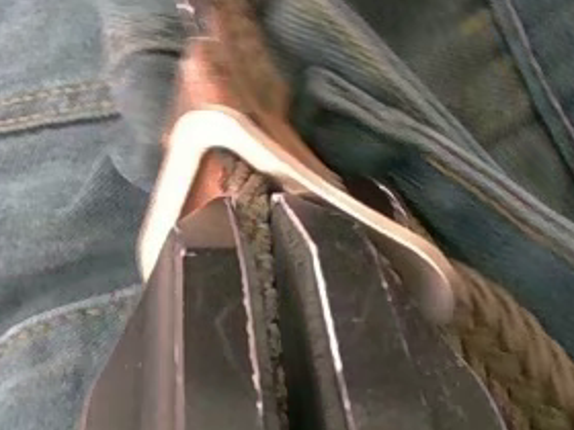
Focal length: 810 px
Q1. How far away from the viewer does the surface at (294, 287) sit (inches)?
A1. The surface at (294, 287) sits about 3.0 inches away.

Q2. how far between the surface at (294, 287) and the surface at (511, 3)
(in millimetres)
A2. Straight line: 109 millimetres.

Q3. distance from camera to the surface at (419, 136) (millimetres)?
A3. 130 millimetres from the camera.

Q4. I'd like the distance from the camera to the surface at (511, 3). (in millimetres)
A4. Maybe 165 millimetres.

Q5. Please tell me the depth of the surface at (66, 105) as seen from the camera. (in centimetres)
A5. Looks like 20.3 centimetres.

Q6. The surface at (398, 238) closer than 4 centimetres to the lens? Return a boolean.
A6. False

